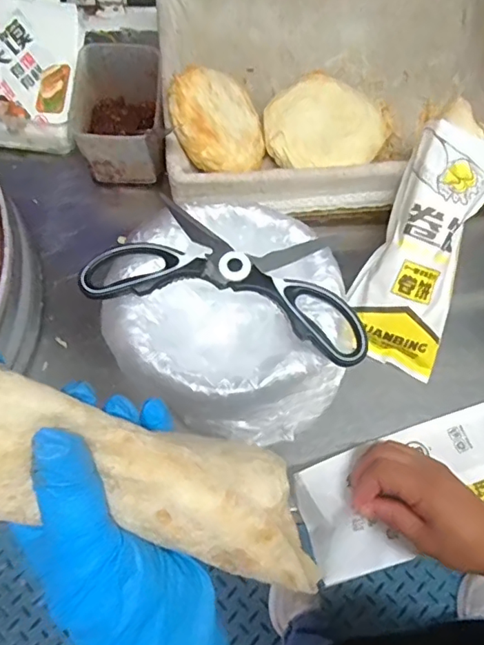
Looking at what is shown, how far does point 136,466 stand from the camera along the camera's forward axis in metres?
0.21

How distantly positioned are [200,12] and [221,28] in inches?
1.07

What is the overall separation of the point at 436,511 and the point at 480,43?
0.46 m

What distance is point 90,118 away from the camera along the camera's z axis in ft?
1.68

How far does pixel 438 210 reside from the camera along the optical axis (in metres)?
0.42

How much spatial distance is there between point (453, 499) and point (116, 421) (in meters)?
0.26

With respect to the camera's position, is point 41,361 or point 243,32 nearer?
point 41,361

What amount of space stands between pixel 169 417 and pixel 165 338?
0.13 m

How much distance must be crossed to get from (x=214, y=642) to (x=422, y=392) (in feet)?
0.94

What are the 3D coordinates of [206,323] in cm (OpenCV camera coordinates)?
(-3.1, 0.1, 44.7)

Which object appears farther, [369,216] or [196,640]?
[369,216]

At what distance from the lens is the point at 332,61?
0.58 meters

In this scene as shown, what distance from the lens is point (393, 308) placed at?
43.9 cm

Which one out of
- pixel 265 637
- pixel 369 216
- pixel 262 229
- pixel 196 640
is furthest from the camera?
pixel 265 637

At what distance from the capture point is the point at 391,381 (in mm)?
462

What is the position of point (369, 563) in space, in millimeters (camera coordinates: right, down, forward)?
(98, 186, 400)

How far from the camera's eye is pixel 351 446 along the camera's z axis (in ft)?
1.43

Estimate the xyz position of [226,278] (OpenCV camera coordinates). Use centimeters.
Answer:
(-1.2, -3.3, 38.8)

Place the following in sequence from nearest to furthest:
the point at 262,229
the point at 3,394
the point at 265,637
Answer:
the point at 3,394, the point at 262,229, the point at 265,637

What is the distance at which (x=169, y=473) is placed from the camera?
218 mm

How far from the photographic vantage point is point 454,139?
1.365 feet

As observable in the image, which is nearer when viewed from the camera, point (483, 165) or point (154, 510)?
point (154, 510)

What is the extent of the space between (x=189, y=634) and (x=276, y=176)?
0.35 meters
